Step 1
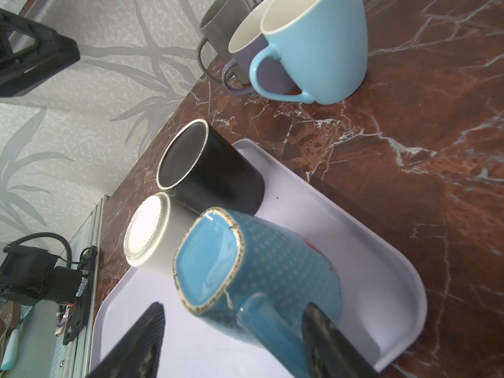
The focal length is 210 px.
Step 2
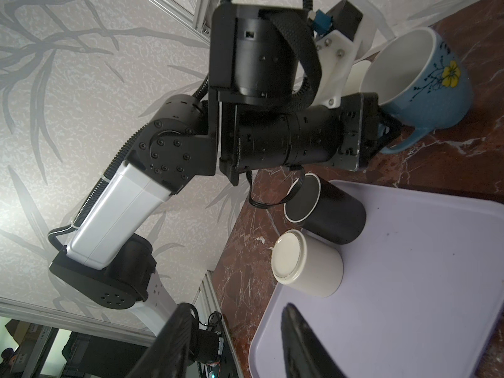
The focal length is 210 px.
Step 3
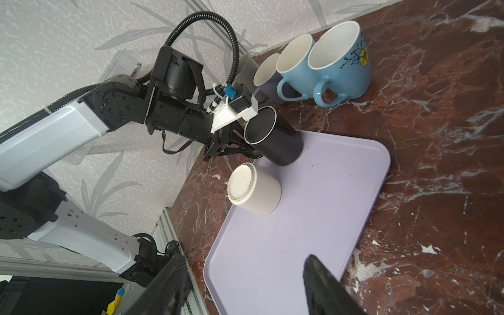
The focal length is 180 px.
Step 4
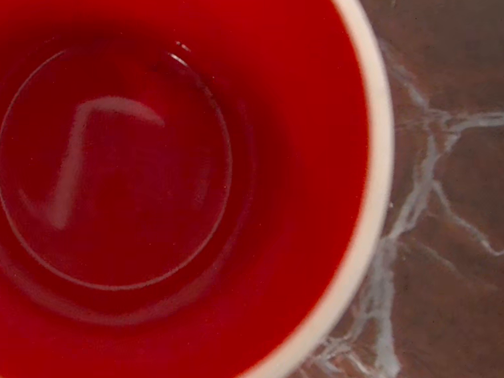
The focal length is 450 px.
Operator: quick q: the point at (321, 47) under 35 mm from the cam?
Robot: Nope
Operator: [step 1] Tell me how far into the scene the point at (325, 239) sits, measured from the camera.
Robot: 189 mm
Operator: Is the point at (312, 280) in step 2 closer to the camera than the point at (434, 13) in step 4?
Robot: Nope
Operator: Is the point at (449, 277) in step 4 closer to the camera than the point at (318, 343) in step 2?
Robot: Nope
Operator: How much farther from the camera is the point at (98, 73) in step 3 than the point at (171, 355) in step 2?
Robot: 518 mm
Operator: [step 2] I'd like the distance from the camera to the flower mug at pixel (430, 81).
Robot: 232 mm
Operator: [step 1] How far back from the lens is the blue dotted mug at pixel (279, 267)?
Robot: 112 mm
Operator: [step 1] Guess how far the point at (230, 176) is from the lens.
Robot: 211 mm
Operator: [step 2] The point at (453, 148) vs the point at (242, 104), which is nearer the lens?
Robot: The point at (242, 104)
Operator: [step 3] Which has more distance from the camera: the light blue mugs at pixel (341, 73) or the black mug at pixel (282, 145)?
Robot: The black mug
